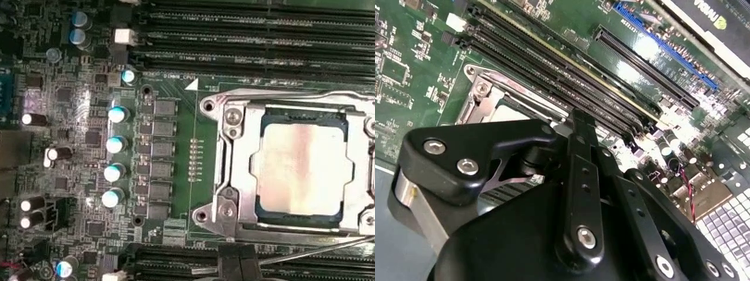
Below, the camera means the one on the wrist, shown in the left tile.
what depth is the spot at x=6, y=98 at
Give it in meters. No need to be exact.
0.19 meters
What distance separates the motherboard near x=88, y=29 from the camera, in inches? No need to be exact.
7 inches
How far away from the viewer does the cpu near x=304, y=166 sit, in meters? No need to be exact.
0.17 meters
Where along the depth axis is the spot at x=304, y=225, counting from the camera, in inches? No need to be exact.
7 inches
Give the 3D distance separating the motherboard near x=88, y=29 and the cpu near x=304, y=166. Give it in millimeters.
129 millimeters
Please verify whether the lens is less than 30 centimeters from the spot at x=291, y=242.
yes
